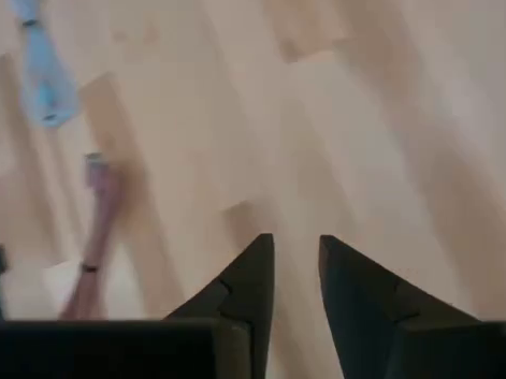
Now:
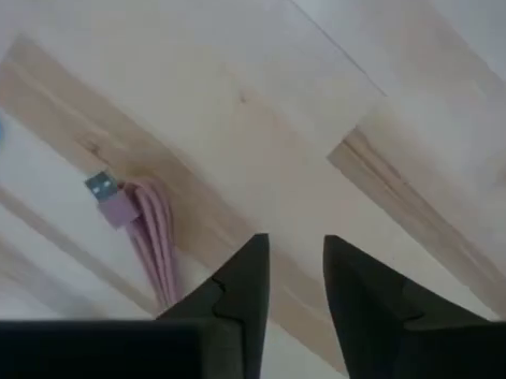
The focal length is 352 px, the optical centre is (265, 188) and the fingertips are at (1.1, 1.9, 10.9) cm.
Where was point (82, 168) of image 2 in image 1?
[96, 146]
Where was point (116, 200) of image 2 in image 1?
[95, 170]
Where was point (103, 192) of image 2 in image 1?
[92, 164]
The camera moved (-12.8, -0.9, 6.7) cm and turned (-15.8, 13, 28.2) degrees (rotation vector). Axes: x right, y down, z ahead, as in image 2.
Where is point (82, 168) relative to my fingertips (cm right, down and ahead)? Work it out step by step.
Match in image 1: (96, 146)
Lens distortion: small
Without the rotation = (96, 146) rotated by (15.8, -13, -28.2) degrees = (-50, 159)
Shift in x = -50 - 82 = -132 px
Pixels from centre = -50 - 265 = -315 px
Depth = (focal length * move right - pixels from centre * move ahead) / shift = (352 * (-12.8) - (-315) * 6.7) / (-132) = (-4505.6 - (-2110.5)) / (-132) = -2395.1 / (-132) = 18.1 cm
Right of the camera ≈ -9.5 cm
Down from the camera ≈ -1.1 cm
Offset = (right, down, depth) - fingertips = (-9.5, -1.1, 18.1) - (1.1, 1.9, 10.9) = (-10.6, -3.0, 7.2) cm
Between the fingers? no
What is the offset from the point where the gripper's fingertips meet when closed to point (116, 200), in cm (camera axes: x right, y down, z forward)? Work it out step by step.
Match in image 1: (95, 170)
Lens distortion: small
Without the rotation = (95, 170) rotated by (15.8, -13, -28.2) degrees = (-31, 184)
Shift in x = -31 - 116 = -147 px
Pixels from centre = -31 - 265 = -296 px
Depth = (focal length * move right - pixels from centre * move ahead) / shift = (352 * (-12.8) - (-296) * 6.7) / (-147) = (-4505.6 - (-1983.2)) / (-147) = -2522.4 / (-147) = 17.2 cm
Right of the camera = (x - centre x) * depth / focal length = (116 - 265) * 17.2 / 352 = -7.3 cm
Down from the camera = (y - centre y) * depth / focal length = (200 - 188) * 17.2 / 352 = 0.6 cm
Offset = (right, down, depth) - fingertips = (-7.3, 0.6, 17.2) - (1.1, 1.9, 10.9) = (-8.4, -1.3, 6.3) cm
Between the fingers? no
